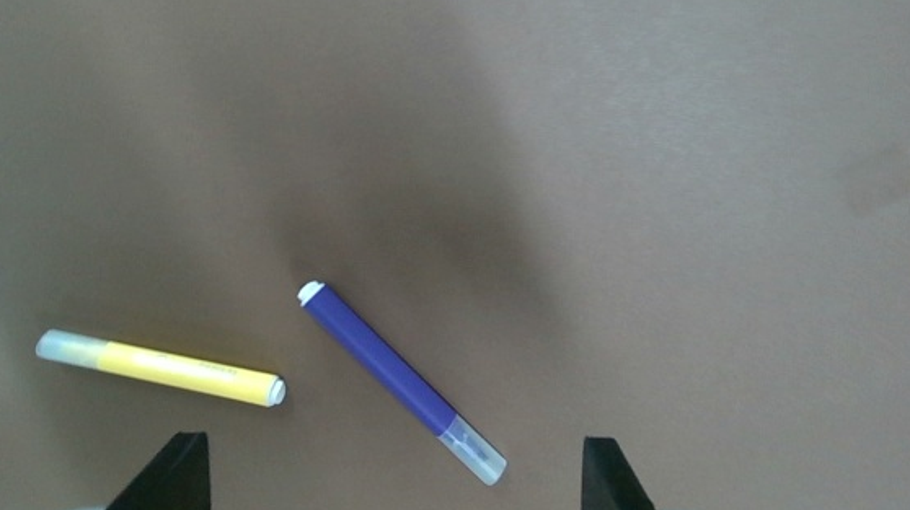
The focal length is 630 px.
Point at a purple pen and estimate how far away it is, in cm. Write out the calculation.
Location: (318, 297)
Edge pixels: (305, 286), (500, 475)
Size in pixels = sqrt((500 - 305)**2 + (475 - 286)**2) = 272 px
True size ~ 13.6 cm
Depth = focal length * true size / size in pixels = 630 * 13.6 / 272 = 31.5 cm
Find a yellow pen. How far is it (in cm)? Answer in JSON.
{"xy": [70, 349], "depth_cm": 33.1}
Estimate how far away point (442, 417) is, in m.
0.312
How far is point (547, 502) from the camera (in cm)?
31.6
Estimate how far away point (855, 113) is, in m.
0.265
